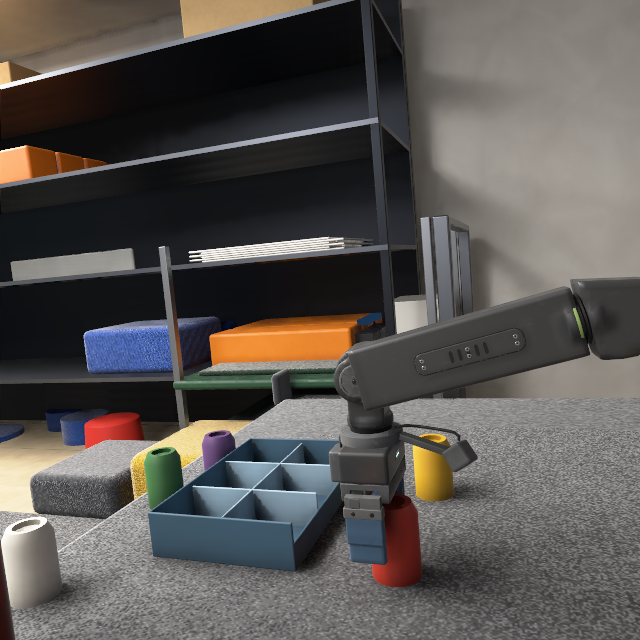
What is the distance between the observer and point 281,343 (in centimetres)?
303.8

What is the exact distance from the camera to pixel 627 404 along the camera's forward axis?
1.191 m

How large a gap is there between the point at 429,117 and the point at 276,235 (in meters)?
1.268

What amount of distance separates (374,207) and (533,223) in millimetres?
1009

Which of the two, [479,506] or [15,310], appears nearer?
[479,506]

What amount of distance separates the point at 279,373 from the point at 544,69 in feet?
8.167

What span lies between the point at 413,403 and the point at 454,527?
635 mm

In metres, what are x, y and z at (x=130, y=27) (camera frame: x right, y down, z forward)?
(-1.456, -2.248, 4.269)

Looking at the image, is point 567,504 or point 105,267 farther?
point 105,267

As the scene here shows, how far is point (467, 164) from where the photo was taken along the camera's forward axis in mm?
3596

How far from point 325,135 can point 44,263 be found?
2.784 meters

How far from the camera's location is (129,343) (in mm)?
3354

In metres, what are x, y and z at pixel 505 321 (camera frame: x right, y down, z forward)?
(0.168, 0.001, 0.504)

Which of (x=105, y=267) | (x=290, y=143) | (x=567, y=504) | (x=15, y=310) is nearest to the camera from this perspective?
(x=567, y=504)

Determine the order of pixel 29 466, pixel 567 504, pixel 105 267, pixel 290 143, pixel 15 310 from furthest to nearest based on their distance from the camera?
1. pixel 15 310
2. pixel 105 267
3. pixel 29 466
4. pixel 290 143
5. pixel 567 504

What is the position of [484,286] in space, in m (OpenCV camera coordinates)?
(1.082, -0.220, 3.654)

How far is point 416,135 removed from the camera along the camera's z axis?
3.677m

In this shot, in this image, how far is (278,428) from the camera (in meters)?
1.244

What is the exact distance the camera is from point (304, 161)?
11.307ft

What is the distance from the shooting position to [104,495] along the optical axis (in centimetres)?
263.1

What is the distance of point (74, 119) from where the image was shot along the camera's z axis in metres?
4.067

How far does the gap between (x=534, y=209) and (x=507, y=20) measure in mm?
1167
